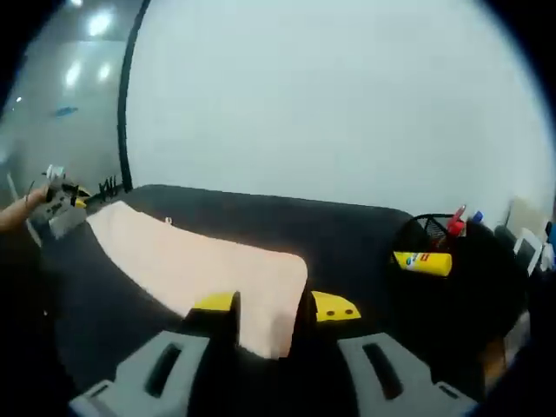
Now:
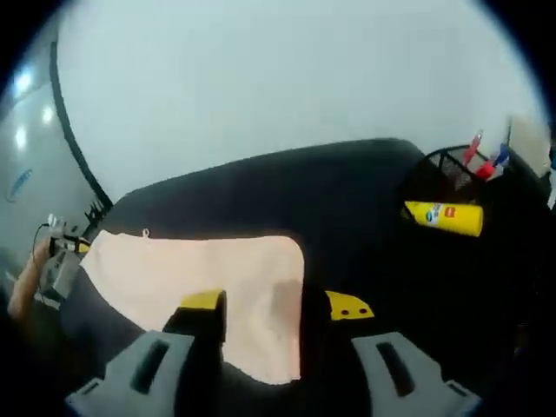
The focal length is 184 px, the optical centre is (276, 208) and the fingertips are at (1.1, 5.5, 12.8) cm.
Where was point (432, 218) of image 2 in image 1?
[410, 262]
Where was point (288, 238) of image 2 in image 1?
[298, 258]
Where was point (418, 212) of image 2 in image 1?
[401, 258]
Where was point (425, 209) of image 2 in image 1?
[406, 256]
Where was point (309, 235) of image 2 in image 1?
[314, 260]
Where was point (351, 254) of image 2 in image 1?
[344, 279]
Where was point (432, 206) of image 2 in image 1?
[412, 254]
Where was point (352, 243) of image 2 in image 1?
[346, 272]
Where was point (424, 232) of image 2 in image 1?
[405, 275]
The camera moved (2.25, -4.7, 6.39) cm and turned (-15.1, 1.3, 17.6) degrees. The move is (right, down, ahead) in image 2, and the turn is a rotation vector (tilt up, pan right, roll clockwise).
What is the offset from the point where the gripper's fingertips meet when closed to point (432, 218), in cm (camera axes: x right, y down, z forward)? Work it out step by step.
In image 1: (410, 262)
Lens distortion: large, but it mostly cancels out here
Without the rotation = (410, 262) rotated by (15.1, -1.3, -17.6) degrees = (405, 172)
Parallax in y = 172 - 218 = -46 px
Pixels from centre = 172 - 208 = -36 px
Depth = (focal length · move down - pixels from centre · move ahead) / parallax = (184 · (-4.7) - (-36) · 6.39) / (-46) = (-864.8 - (-230.04)) / (-46) = -634.76 / (-46) = 13.8 cm
Right of the camera ≈ 15.9 cm
Down from the camera ≈ 1.0 cm
From the fingertips = (right, down, depth) - fingertips = (15.9, 1.0, 13.8) - (1.1, 5.5, 12.8) = (14.8, -4.5, 1.0) cm
Would closing now pinch that exact spot? no
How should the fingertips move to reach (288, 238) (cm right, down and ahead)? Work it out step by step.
In image 1: (298, 258)
Lens distortion: small
Without the rotation = (298, 258) rotated by (15.1, -1.3, -17.6) degrees = (300, 201)
Parallax in y = 201 - 238 = -37 px
Pixels from centre = 201 - 208 = -7 px
Depth = (focal length · move down - pixels from centre · move ahead) / parallax = (184 · (-4.7) - (-7) · 6.39) / (-37) = (-864.8 - (-44.73)) / (-37) = -820.07 / (-37) = 22.2 cm
Right of the camera = (x - centre x) · depth / focal length = (288 - 276) · 22.2 / 184 = 1.4 cm
Down from the camera = (y - centre y) · depth / focal length = (238 - 208) · 22.2 / 184 = 3.6 cm
From the fingertips = (right, down, depth) - fingertips = (1.4, 3.6, 22.2) - (1.1, 5.5, 12.8) = (0.3, -1.9, 9.4) cm
Would closing now pinch that exact spot? no
